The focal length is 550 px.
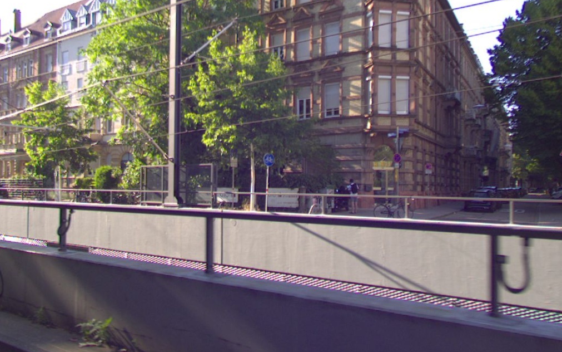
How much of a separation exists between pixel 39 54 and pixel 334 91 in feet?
116

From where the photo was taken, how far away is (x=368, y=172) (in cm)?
3340

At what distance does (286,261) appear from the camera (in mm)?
13161

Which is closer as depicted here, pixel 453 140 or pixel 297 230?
pixel 297 230

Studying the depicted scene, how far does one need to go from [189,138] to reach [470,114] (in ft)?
118

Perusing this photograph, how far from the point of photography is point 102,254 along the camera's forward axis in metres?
17.4

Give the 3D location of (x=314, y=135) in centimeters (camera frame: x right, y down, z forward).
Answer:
(202, -249, 3491)

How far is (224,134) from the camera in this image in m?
25.6

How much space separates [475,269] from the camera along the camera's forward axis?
10666 mm

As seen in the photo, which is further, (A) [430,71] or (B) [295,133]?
(A) [430,71]

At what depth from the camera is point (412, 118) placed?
32937 millimetres

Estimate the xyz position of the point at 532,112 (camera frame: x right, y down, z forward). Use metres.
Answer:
(16.63, -4.13, 38.49)

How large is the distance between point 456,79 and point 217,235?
4569cm

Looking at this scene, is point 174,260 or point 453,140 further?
point 453,140

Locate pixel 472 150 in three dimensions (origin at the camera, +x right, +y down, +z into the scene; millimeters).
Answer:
(21155, -2765, 63792)

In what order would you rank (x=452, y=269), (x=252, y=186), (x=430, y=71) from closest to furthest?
(x=452, y=269), (x=252, y=186), (x=430, y=71)

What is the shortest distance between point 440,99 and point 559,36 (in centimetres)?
930

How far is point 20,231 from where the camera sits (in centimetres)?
2055

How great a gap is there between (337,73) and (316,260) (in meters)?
23.1

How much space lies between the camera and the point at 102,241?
1748 cm

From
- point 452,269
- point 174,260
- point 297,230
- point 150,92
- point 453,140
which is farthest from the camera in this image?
point 453,140

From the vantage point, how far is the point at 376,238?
11.8m

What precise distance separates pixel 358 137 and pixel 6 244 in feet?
66.7
